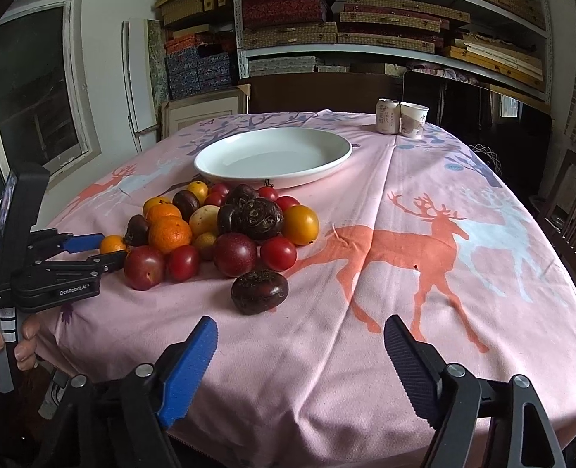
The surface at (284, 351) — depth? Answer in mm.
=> 146 millimetres
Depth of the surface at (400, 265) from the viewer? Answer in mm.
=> 209 millimetres
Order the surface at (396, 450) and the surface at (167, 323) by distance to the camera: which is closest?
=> the surface at (396, 450)
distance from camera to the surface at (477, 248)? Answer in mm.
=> 217 millimetres
